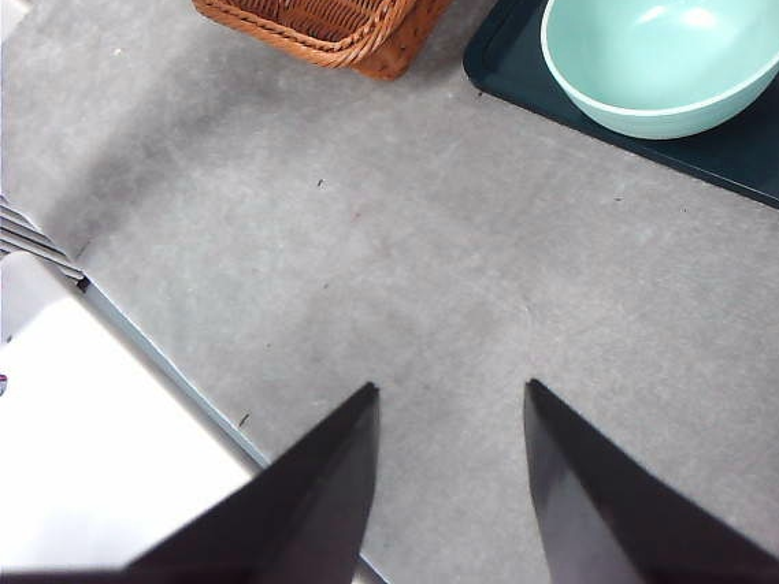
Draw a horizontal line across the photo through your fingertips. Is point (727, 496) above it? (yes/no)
no

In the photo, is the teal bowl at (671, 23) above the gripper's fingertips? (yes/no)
yes

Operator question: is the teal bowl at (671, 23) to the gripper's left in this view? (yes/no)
no

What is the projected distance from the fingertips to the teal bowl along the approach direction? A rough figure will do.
about 0.27 meters

